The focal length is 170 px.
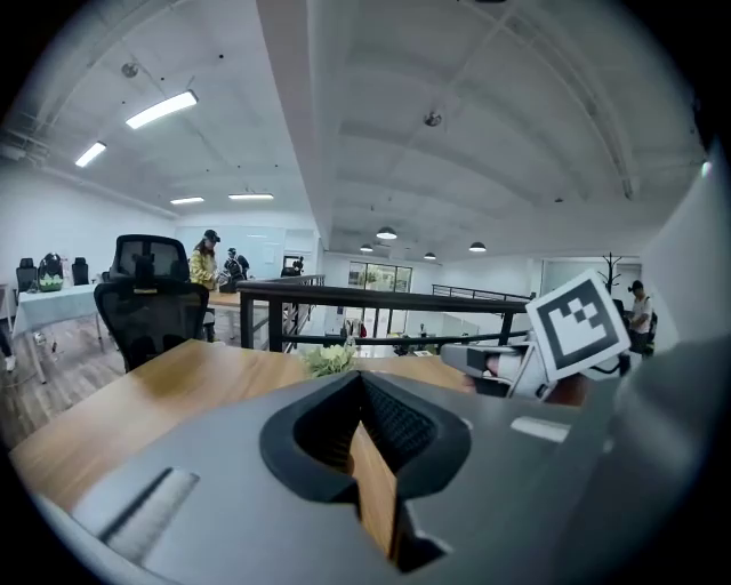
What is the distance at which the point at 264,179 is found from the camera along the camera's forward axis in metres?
4.231

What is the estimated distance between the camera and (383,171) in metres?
3.839

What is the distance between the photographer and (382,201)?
535.9 cm

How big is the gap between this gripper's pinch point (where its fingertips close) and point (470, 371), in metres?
0.121

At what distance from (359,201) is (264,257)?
3646mm

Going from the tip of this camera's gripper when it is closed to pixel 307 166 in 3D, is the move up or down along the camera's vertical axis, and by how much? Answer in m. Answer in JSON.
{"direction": "up", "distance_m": 1.392}

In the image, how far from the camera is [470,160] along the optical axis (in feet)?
9.276

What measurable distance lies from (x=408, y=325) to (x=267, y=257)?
7819 millimetres

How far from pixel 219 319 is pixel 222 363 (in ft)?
11.513

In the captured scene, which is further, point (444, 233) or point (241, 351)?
point (444, 233)

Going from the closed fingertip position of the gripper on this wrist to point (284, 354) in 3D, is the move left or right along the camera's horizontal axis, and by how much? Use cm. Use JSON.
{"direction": "left", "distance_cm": 32.0}

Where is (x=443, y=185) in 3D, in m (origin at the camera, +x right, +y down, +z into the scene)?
(2.186, -2.833, 3.985)

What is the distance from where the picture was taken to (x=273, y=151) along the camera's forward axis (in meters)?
3.097

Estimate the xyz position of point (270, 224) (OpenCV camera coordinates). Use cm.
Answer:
(-300.4, -213.4, 498.9)

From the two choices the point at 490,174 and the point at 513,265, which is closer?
the point at 490,174

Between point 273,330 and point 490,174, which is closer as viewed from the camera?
point 273,330

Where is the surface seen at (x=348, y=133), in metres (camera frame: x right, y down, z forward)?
(-0.268, -3.034, 2.627)

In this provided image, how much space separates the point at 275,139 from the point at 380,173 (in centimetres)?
259.7

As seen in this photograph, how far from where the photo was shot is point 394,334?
376.76 inches

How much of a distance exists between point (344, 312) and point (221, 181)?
7.265 m

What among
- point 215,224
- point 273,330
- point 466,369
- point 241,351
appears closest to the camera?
point 466,369

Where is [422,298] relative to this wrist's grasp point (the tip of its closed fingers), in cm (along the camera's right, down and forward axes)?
(29.0, -1.0, 72.8)

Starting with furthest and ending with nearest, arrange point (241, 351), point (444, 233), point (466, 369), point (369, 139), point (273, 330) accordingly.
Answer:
point (444, 233)
point (369, 139)
point (273, 330)
point (241, 351)
point (466, 369)

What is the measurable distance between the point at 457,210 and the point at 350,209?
3.877 meters

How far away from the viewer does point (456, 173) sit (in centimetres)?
337.4

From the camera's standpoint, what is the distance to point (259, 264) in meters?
4.934

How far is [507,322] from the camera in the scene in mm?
999
